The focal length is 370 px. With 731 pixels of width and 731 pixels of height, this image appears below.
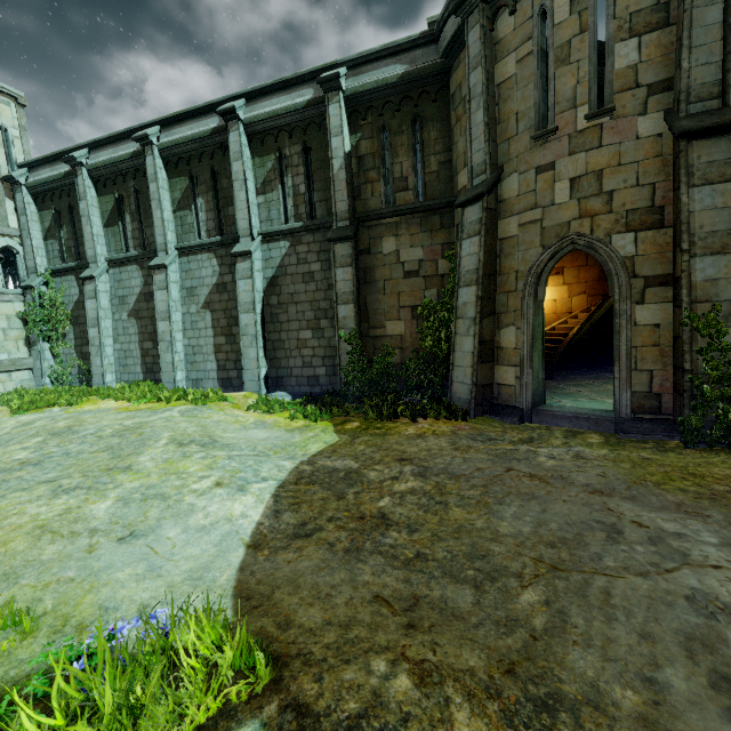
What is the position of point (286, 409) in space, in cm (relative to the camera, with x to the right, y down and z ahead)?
(-237, 131, 1090)

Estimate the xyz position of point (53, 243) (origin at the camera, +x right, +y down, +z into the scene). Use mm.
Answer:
(-13728, -5346, 16062)

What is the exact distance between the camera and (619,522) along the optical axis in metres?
4.12

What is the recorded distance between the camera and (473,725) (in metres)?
2.05

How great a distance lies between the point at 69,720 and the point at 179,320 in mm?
13669

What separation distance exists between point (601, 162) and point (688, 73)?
5.36ft

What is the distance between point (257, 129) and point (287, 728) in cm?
1456

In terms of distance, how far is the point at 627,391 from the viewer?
7156 mm

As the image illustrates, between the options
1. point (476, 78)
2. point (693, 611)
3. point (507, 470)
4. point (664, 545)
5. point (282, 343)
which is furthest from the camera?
point (282, 343)

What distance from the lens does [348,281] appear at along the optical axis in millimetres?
11289

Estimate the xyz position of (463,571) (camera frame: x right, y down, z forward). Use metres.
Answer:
(0.94, 1.98, 3.52)

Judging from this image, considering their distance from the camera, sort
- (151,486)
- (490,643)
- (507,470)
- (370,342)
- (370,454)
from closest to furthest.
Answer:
(490,643)
(151,486)
(507,470)
(370,454)
(370,342)

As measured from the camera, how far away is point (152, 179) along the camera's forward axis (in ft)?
44.1

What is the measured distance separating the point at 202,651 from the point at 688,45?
10.5 m

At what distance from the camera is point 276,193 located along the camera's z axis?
12.4 meters

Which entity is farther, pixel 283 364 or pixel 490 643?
pixel 283 364

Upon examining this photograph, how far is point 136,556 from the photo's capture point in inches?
150

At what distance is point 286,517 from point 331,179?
10.3 metres

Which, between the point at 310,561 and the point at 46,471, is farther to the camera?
the point at 46,471

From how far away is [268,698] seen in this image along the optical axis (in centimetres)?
217

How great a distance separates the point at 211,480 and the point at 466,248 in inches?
300

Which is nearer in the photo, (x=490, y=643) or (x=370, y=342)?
(x=490, y=643)

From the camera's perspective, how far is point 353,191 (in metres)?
11.5
